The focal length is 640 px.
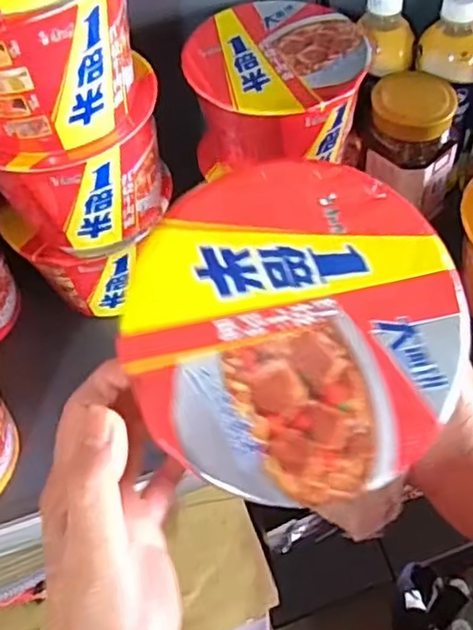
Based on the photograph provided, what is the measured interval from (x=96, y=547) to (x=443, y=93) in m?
0.444

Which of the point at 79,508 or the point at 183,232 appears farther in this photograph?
the point at 183,232

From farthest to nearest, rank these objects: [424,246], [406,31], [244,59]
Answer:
[406,31] → [244,59] → [424,246]

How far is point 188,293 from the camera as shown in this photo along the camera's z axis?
274 mm

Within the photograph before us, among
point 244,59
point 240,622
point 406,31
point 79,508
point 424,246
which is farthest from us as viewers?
point 240,622

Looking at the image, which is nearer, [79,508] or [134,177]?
[79,508]

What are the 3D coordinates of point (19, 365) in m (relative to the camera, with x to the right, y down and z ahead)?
(-0.200, 0.045, 0.637)

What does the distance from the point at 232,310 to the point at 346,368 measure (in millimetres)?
54

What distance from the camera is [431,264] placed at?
0.892 ft

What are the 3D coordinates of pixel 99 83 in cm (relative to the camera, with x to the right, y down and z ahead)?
(-8.6, -14.7, 40.9)

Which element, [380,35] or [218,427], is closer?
[218,427]

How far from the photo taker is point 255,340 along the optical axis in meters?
0.272

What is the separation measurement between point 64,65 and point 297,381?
244mm

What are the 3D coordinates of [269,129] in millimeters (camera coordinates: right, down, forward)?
(25, -138, 469)

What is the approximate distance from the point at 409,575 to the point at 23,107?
1.223 ft

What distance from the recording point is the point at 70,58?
380 millimetres

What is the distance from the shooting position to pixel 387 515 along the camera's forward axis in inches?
13.83

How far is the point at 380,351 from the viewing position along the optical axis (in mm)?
270

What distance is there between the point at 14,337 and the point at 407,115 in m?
0.412

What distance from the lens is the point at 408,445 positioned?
264 millimetres

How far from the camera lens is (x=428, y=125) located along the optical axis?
0.505m

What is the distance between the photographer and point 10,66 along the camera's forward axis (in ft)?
1.221

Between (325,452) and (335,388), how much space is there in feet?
0.086
